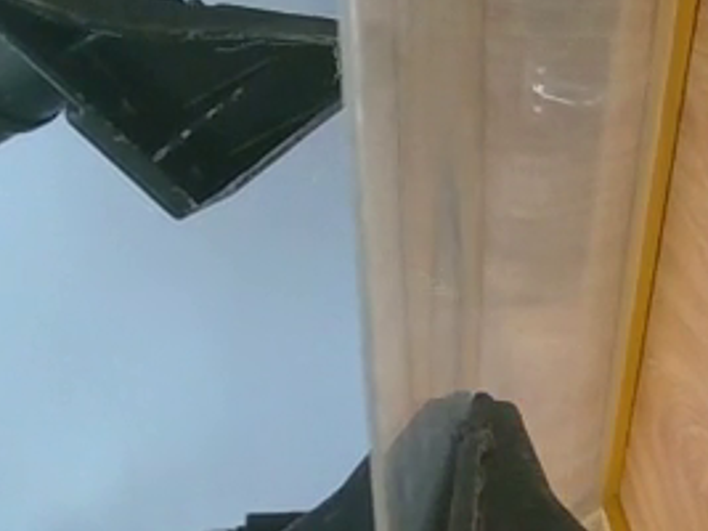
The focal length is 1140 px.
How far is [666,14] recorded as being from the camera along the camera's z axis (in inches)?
13.67

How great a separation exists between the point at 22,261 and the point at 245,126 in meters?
0.55

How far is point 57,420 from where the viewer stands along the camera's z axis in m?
0.93

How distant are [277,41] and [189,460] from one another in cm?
66.7

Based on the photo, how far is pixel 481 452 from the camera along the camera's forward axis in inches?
4.60

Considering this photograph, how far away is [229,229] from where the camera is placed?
84.3cm

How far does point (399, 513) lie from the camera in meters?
0.10

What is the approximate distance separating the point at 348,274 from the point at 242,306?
0.08 metres

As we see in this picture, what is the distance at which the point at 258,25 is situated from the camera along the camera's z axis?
323 millimetres

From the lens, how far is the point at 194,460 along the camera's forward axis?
945mm

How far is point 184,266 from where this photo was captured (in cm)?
85.9

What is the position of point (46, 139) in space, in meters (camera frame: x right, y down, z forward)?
(-0.207, -0.086, 0.811)

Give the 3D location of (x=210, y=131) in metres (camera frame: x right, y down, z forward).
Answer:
(-0.041, -0.039, 0.344)

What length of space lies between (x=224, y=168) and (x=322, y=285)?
519 millimetres

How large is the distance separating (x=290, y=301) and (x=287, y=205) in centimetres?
8.0

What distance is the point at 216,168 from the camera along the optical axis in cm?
35.0

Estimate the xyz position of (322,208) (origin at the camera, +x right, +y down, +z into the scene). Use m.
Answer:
(-0.020, -0.041, 0.836)

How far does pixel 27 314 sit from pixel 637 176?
60.8 cm
